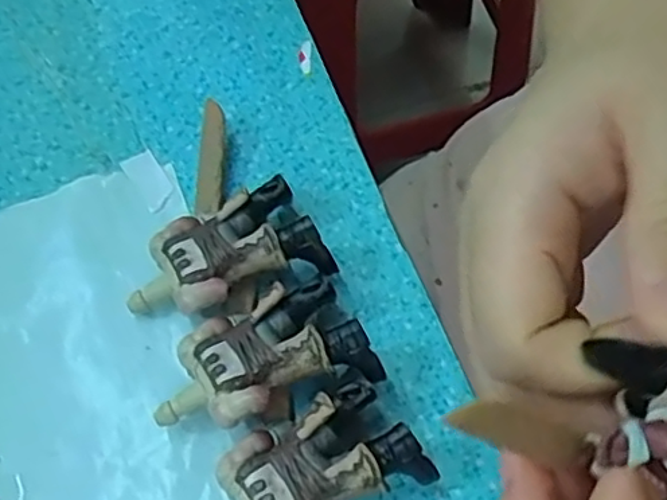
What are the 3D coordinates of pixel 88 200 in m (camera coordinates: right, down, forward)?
(-0.082, -0.016, 0.255)

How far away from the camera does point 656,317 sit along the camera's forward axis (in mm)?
145

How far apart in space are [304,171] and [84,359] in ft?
0.311

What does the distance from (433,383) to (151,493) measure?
0.279 feet

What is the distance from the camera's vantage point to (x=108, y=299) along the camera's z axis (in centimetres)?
23.5

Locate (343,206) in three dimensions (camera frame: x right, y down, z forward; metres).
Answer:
(0.003, -0.015, 0.255)

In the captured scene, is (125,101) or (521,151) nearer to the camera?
(521,151)

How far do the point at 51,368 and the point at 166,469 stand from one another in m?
0.047

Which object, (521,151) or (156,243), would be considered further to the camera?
(156,243)

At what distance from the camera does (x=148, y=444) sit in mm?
214

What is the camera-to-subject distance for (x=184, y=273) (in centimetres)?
22.4

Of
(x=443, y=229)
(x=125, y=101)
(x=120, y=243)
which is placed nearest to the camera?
(x=120, y=243)

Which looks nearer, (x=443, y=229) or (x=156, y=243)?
(x=156, y=243)

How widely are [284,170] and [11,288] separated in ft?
0.313

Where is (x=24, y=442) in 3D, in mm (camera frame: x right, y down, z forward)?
(-87, 54, 214)

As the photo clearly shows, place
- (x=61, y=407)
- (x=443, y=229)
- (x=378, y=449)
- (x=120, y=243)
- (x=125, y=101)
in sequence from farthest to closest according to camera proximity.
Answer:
(x=443, y=229) → (x=125, y=101) → (x=120, y=243) → (x=61, y=407) → (x=378, y=449)

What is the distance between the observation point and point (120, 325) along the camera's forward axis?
0.759 feet

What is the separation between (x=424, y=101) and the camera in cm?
128.8

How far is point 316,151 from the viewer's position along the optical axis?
0.267 metres

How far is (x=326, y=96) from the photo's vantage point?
280 millimetres

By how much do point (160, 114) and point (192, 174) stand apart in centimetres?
3.0

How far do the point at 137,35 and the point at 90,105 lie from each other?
3.7cm

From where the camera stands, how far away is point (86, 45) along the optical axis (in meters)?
0.291
